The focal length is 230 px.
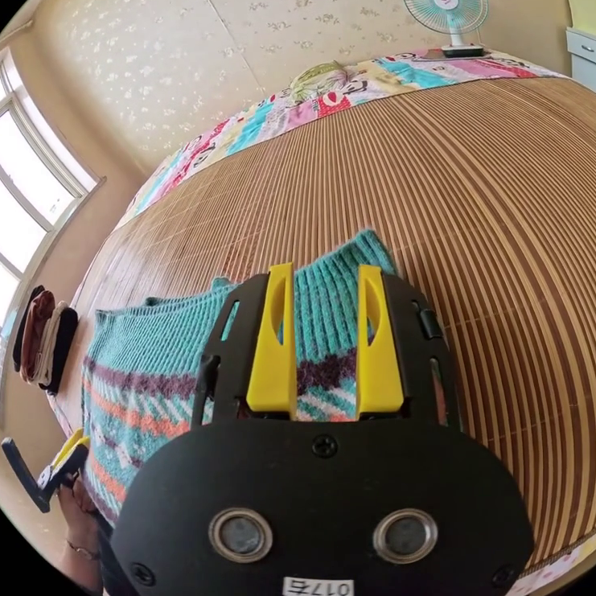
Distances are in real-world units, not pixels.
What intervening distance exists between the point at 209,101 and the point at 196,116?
0.146 meters

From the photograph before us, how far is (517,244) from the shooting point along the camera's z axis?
147mm

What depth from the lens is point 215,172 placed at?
1.999 ft

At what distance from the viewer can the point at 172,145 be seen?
1.303m

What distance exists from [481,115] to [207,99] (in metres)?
1.513

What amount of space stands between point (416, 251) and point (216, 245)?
320mm

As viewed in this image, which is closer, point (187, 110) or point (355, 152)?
point (355, 152)

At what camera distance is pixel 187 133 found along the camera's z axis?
122.9 cm

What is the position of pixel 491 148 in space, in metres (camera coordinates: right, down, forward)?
(0.280, -0.214, 0.202)

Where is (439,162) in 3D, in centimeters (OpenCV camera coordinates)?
(19.6, -18.6, 23.7)

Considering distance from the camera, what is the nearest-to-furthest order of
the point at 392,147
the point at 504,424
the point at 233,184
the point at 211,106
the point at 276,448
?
the point at 276,448
the point at 504,424
the point at 392,147
the point at 233,184
the point at 211,106

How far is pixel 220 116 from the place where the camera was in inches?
44.21

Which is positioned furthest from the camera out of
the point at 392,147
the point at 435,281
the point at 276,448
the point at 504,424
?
the point at 392,147

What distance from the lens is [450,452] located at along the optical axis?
0.041 m

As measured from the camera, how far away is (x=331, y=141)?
15.58 inches

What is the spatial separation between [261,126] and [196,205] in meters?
0.462

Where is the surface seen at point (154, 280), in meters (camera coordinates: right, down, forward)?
(-0.312, -0.031, 0.440)

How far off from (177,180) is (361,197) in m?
0.909

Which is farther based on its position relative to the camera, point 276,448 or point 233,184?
point 233,184

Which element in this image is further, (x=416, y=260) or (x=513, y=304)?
(x=416, y=260)

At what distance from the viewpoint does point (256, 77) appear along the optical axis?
0.898 m

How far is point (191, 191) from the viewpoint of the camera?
2.041 feet

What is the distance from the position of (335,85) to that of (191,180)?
0.671 metres
